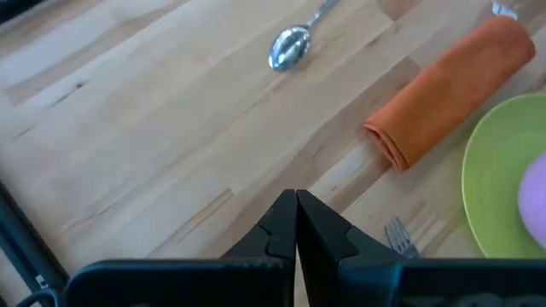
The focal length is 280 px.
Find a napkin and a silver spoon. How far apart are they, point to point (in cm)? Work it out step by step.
Napkin: pixel (454, 85), depth ~ 32.8 cm
Silver spoon: pixel (291, 46), depth ~ 32.8 cm
Difference across the image ~ 20.1 cm
Depth difference = 32.8 - 32.8 = 0.0 cm
Total distance = sqrt(difference across the image**2 + depth difference**2) = sqrt(20.1**2 + 0.0**2) = 20.1 cm
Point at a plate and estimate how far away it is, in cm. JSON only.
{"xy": [507, 143], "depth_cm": 34.0}
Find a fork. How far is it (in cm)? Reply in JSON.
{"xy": [401, 239], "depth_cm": 30.8}
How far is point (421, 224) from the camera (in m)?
0.31
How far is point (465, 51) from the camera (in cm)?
33.9
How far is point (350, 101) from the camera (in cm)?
33.4
